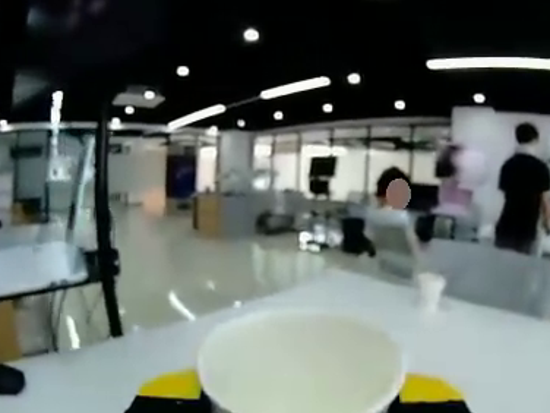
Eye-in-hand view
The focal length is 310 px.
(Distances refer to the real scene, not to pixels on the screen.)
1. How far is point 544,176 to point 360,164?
488.1 centimeters
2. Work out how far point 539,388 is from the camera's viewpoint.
35.3 centimeters
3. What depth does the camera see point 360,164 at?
655.8 centimeters
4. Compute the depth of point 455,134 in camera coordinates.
490.6 centimeters
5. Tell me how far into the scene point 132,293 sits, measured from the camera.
306.8 centimeters
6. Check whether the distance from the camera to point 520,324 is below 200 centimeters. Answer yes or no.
yes
